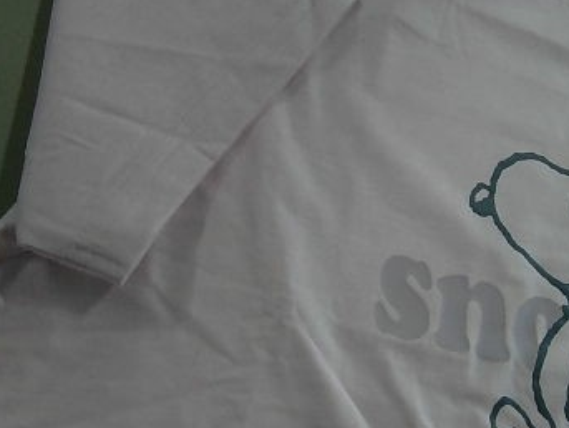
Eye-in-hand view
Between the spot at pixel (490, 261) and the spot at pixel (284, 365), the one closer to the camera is the spot at pixel (284, 365).
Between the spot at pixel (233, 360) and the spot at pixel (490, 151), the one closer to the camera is the spot at pixel (233, 360).
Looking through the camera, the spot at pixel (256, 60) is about 31 cm away.
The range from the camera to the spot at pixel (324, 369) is 29 cm.
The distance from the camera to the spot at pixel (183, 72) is 30 cm.
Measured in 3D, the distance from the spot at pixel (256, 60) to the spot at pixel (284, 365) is 12 cm.
